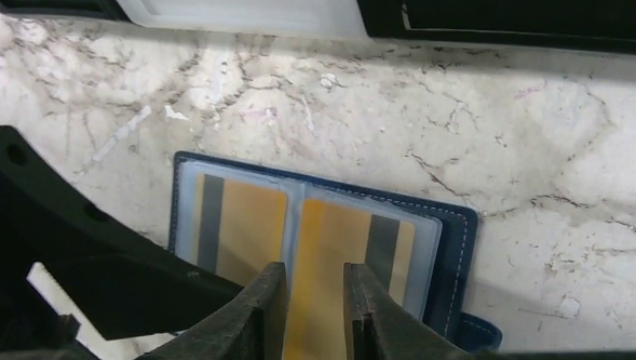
### Between the navy card holder at (456, 249) and the marble counter at (611, 157), which is at greater depth?
the navy card holder

### distance from camera to the spot at (438, 296)? Answer in inches. A rough figure will do.
approx. 7 in

### How far is the navy card holder at (456, 249) to the spot at (222, 358)? Answer in inches. A rough figure will do.
approx. 5 in

### Has the spot at (51, 200) got more than 4.3 in of space between it and the camera? Answer yes or no.
yes

